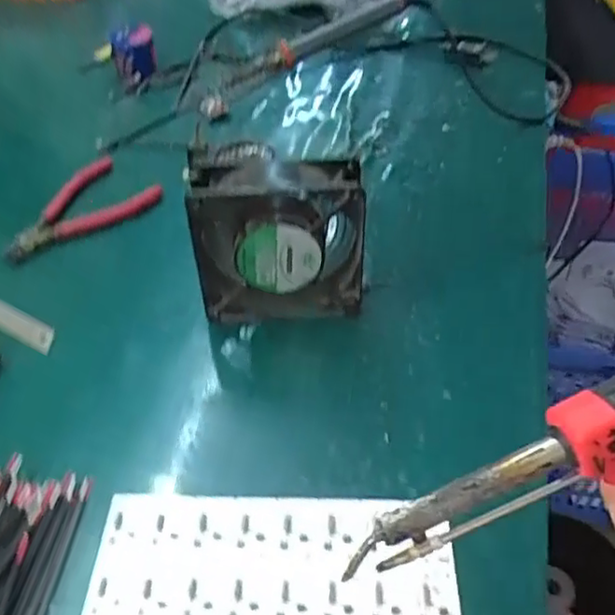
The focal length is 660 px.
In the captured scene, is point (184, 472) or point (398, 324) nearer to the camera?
point (184, 472)

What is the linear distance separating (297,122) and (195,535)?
49.2 cm

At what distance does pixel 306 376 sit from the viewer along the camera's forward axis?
47.7 centimetres

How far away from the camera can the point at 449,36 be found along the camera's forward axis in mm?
798

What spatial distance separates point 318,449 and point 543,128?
47.3 centimetres

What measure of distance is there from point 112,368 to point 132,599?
0.591ft

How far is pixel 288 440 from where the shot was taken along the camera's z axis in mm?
433

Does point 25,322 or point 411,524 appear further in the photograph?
point 25,322

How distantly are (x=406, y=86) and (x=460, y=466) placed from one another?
18.67 inches

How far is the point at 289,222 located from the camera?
0.447m

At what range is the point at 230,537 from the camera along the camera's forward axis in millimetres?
383

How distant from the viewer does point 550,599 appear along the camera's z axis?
48.5cm

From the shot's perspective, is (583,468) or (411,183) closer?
(583,468)

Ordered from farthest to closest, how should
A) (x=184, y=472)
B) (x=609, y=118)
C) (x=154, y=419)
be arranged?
(x=609, y=118) → (x=154, y=419) → (x=184, y=472)

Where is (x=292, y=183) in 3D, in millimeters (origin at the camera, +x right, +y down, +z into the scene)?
(-10, -82, 435)

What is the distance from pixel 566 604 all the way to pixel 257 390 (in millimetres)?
281

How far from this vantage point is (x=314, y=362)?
48.7 centimetres

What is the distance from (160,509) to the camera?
1.298 ft

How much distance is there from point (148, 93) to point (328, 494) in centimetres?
55.4

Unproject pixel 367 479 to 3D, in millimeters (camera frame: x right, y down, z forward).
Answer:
(37, 108, 409)

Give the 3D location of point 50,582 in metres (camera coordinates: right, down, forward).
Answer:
(-0.145, 0.156, 0.363)

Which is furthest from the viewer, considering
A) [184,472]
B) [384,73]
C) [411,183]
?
[384,73]

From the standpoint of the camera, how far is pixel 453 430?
0.439 m
